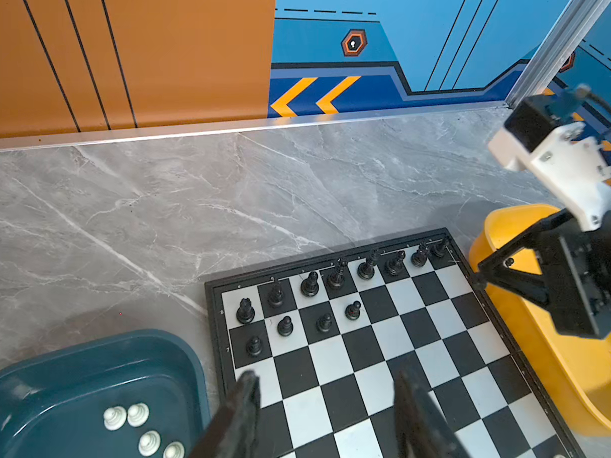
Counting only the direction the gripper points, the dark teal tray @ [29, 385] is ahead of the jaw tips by 0.108 meters.
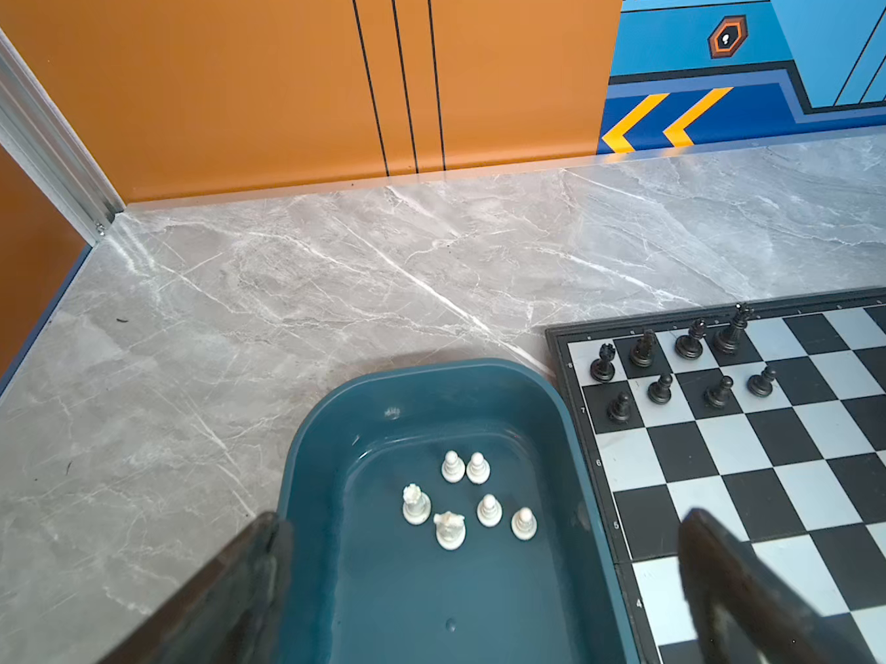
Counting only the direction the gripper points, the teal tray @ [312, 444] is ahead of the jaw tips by 0.136 meters.
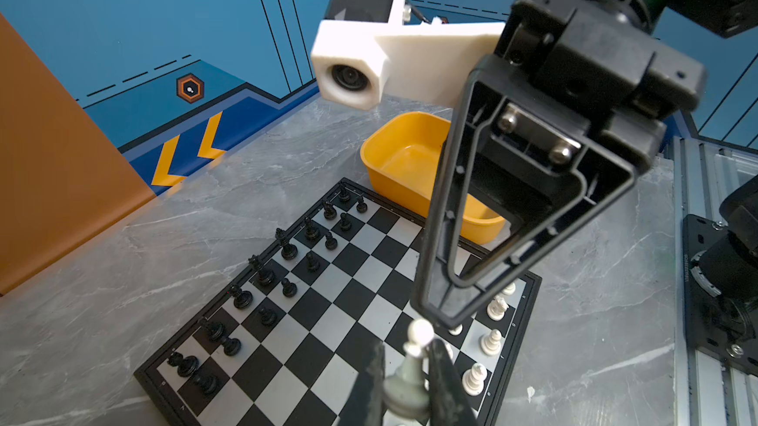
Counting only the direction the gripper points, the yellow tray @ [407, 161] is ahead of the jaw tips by 0.430 meters.
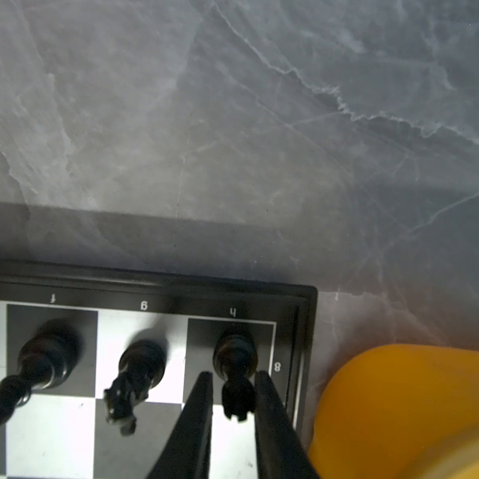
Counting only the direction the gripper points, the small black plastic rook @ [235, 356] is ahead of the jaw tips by 0.009 meters.
